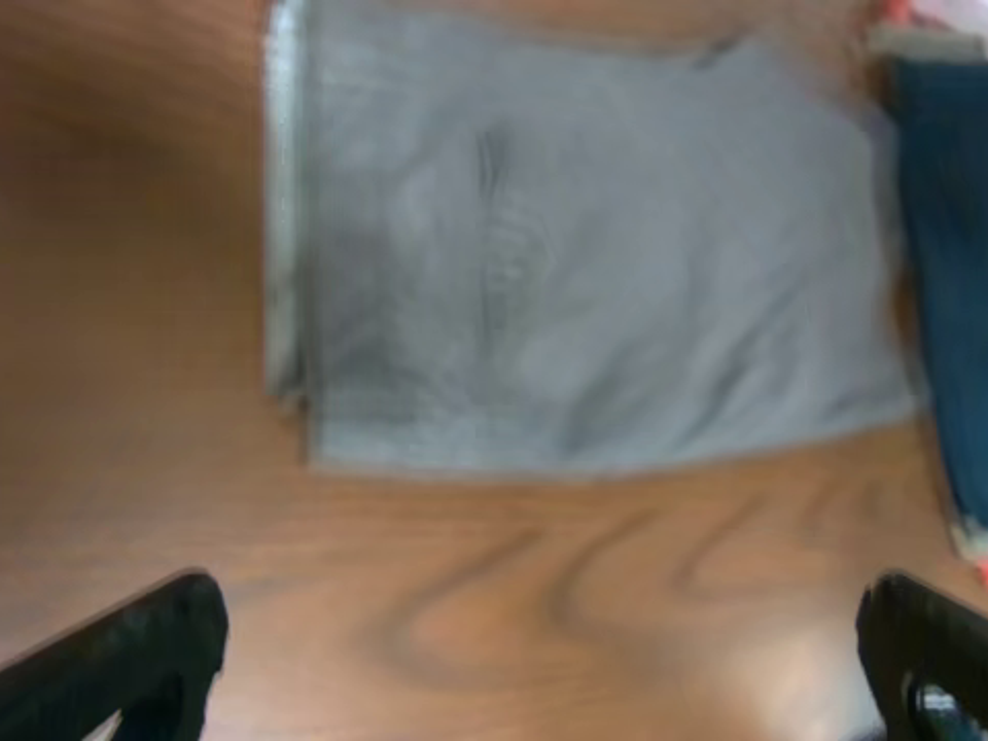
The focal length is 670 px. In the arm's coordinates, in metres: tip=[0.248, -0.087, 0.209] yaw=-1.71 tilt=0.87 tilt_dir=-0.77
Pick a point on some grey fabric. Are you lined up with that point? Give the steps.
Grey fabric: pixel (579, 270)
Where the gripper would land if lowered straight down: (231, 540)
Offset right in the picture ≈ 0.184 m
Offset up in the picture ≈ 0.160 m
Picture right, in the arm's axes = (cos(yaw), sin(yaw)) = (cos(-1.71), sin(-1.71)) = (-0.139, -0.990)
Picture up, in the arm's axes = (-sin(yaw), cos(yaw)) = (0.990, -0.139)
Move = offset right × picture right + offset up × picture up = 0.184 × (-0.139, -0.990) + 0.160 × (0.990, -0.139) = (0.133, -0.204) m
New position = tip + move = (0.248, -0.087) + (0.133, -0.204) = (0.381, -0.291) m
Length of the move = √(0.133² + (-0.204)²) = 0.244 m
Lined up (within 0.02 m)? 0.244 ≥ 0.02, so no
